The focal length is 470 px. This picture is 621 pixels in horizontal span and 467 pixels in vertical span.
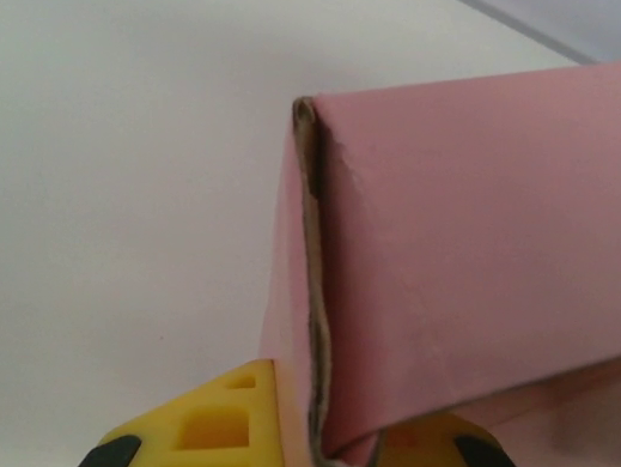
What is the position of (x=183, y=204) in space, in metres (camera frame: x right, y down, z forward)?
(-0.071, -0.016, 0.259)

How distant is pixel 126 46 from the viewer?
27.3 centimetres

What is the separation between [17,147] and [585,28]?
0.560 metres

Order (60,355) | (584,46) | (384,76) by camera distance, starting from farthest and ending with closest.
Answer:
(584,46)
(384,76)
(60,355)

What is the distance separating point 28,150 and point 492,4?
0.432 meters

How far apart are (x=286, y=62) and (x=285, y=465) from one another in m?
0.297

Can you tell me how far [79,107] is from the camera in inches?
9.86

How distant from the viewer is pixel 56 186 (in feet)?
0.769

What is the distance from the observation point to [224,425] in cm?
7.2

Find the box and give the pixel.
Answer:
(493, 238)

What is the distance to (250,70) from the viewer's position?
304mm

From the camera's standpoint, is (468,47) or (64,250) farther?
(468,47)

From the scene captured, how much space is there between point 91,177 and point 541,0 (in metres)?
0.484

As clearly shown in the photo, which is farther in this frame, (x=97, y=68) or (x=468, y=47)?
(x=468, y=47)

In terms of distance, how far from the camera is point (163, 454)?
6.0 centimetres

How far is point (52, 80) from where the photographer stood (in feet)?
0.815

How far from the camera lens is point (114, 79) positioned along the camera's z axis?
0.263 meters

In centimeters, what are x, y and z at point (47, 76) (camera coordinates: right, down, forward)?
(-14.4, -8.6, 24.8)
